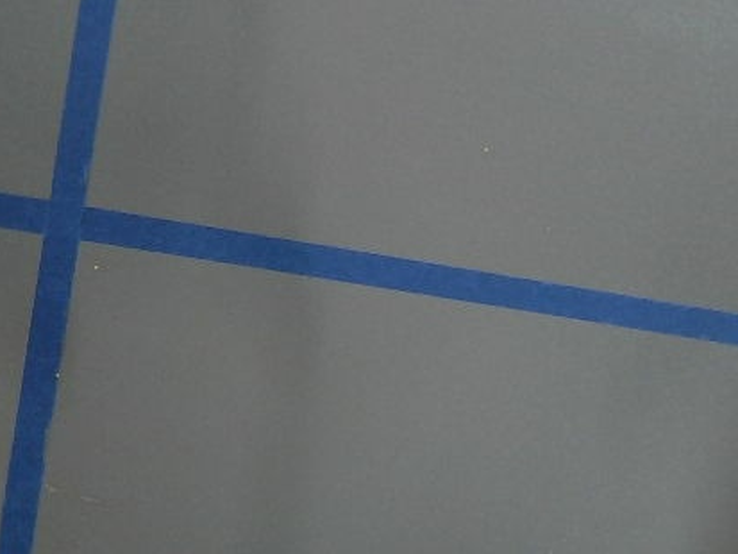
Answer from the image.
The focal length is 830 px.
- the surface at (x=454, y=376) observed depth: 25.6 centimeters.
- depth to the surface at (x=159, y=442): 24.8 centimeters.
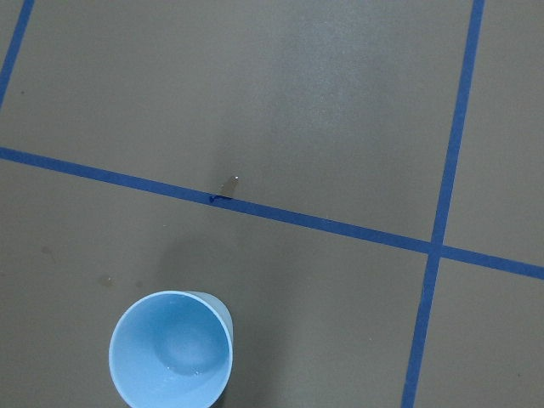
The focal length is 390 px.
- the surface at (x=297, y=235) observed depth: 32.6 centimeters.
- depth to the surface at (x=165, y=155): 33.6 centimeters.
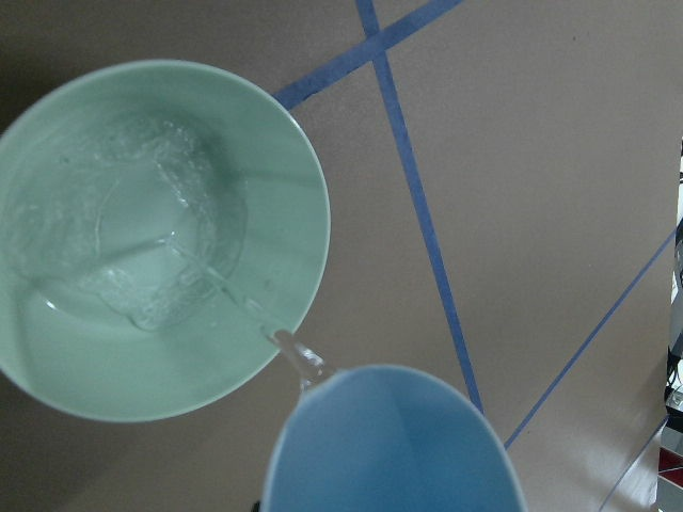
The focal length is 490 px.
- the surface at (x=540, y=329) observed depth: 44.5 centimeters.
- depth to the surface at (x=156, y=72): 14.3 centimeters.
